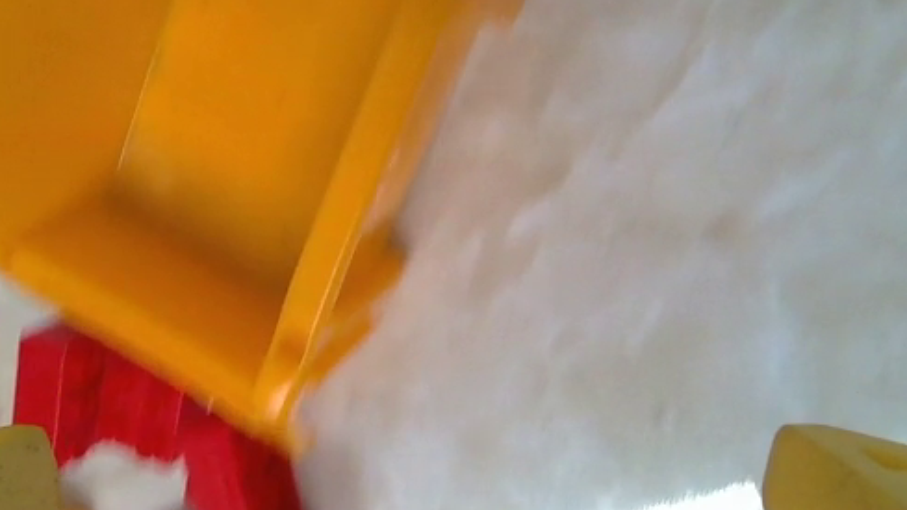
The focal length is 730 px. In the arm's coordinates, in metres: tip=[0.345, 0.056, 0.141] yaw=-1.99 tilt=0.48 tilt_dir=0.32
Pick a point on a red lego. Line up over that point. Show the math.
Red lego: at (243, 497)
Where the gripper would land: (553, 262)
Gap right in the picture ≈ -0.089 m
Gap up in the picture ≈ -0.073 m
Picture right, in the arm's axes = (cos(yaw), sin(yaw)) = (cos(-1.99), sin(-1.99)) = (-0.407, -0.913)
Picture up, in the arm's axes = (-sin(yaw), cos(yaw)) = (0.913, -0.407)
Move = gap right × picture right + gap up × picture up = -0.089 × (-0.407, -0.913) + (-0.073) × (0.913, -0.407) = (-0.030, 0.111) m
Goal = tip + move = (0.345, 0.056) + (-0.030, 0.111) = (0.315, 0.167) m
Length of the move = √((-0.030)² + 0.111²) = 0.115 m
Lined up already (within 0.02 m)? 0.115 ≥ 0.02, so no
